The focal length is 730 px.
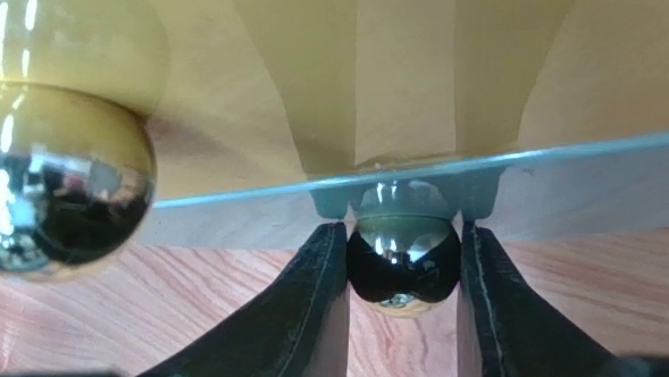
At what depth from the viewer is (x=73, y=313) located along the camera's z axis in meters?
0.296

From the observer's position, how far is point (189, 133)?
0.400 ft

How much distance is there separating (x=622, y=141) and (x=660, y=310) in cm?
6.6

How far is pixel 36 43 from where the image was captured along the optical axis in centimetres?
9.7

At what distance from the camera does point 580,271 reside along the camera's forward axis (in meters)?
0.180

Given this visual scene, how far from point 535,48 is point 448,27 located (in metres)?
0.013

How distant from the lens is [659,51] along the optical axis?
0.303 feet

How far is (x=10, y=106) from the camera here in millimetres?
103

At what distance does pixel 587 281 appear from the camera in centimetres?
17.8

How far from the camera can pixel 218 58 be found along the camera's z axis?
99 mm

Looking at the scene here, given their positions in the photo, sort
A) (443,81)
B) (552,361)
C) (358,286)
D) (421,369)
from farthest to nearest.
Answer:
(421,369) > (358,286) > (443,81) > (552,361)

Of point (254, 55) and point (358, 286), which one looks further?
point (358, 286)

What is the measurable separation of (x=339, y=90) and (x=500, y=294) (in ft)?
0.122

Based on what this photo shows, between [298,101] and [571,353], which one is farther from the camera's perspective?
[298,101]

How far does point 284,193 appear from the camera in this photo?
147mm

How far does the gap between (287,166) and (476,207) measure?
4.1cm

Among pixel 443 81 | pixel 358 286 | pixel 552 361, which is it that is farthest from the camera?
pixel 358 286

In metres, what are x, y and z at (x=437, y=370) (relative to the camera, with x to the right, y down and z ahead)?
(0.029, 0.049, 0.199)

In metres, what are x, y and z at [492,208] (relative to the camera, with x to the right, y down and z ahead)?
(0.033, 0.004, 0.150)

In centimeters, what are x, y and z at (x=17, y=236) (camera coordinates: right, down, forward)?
(-4.2, 0.6, 10.1)

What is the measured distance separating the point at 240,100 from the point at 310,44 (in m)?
0.020

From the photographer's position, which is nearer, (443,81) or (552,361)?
(552,361)

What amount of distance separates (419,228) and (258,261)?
0.116 meters
